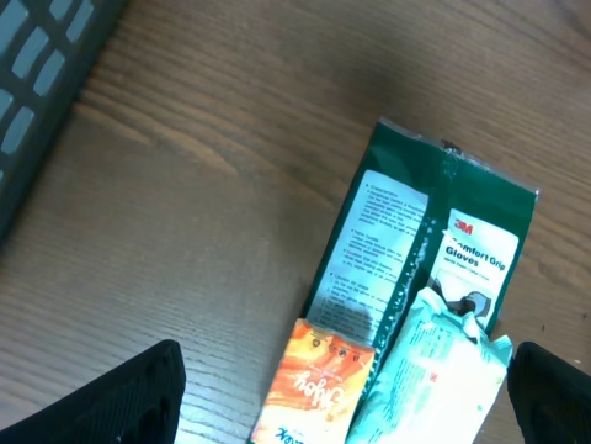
Counting pixel columns from the left edge, does the pale green wipes packet located at column 441, row 378 come after the middle column?
1: yes
2: no
1
Which way, right or left in the image, would the orange packet located at column 325, row 363 be shoved if the pale green wipes packet located at column 441, row 378 were pushed straight into it?
1: right
2: left
2
